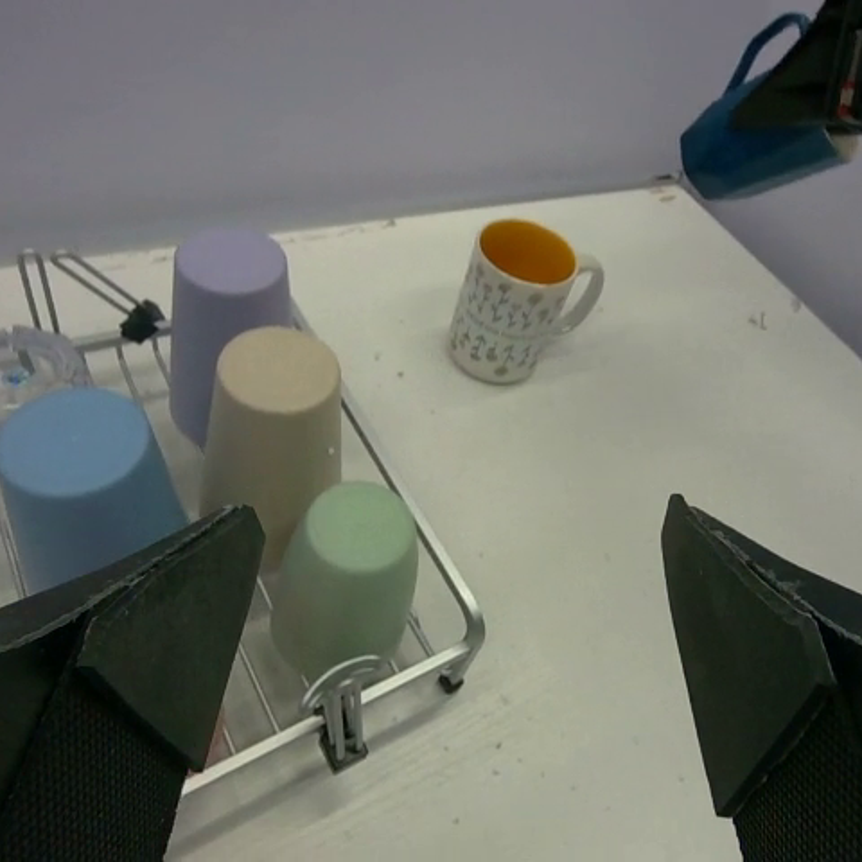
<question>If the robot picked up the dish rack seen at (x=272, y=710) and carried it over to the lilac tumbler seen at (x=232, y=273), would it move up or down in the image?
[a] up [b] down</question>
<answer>a</answer>
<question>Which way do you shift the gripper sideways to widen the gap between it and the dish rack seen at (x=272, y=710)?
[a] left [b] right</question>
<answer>b</answer>
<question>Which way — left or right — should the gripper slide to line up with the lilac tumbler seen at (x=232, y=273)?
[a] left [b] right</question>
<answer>a</answer>
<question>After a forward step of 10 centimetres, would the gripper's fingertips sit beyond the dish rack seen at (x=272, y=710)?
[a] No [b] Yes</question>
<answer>b</answer>
